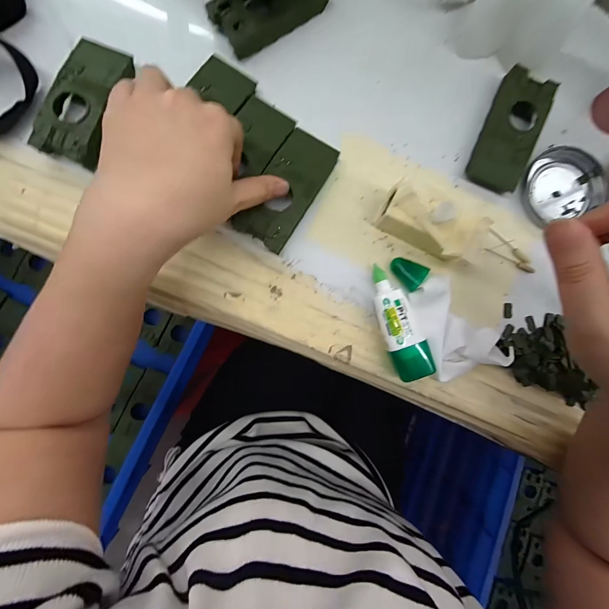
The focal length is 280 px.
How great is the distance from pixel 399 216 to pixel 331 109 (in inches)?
5.03

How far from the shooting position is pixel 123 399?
0.432 m

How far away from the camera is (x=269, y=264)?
249 millimetres

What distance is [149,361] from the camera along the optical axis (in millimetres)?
436

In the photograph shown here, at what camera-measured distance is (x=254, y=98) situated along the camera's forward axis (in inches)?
9.58

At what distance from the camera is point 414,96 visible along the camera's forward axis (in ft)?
0.864

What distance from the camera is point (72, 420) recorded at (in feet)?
0.682

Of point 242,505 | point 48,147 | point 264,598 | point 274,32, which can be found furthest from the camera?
point 274,32

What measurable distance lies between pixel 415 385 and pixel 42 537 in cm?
26.4

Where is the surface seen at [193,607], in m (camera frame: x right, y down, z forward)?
(-0.056, 0.152, 0.141)

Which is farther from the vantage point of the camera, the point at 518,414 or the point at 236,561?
the point at 518,414

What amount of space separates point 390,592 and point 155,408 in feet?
1.082

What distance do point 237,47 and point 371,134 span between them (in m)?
0.140

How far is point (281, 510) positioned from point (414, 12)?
44.7 cm

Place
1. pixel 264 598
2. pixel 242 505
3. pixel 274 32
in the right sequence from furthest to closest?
pixel 274 32
pixel 242 505
pixel 264 598

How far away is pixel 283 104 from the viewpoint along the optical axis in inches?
10.13

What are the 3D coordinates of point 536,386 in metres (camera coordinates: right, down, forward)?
(0.207, 0.074, 0.250)

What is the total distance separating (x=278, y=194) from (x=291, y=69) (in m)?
0.130

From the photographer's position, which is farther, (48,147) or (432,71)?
(432,71)

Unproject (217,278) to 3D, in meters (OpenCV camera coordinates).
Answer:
(-0.075, -0.022, 0.243)

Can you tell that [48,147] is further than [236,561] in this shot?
Yes

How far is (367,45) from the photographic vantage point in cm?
26.3

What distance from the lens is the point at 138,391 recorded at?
1.416 ft
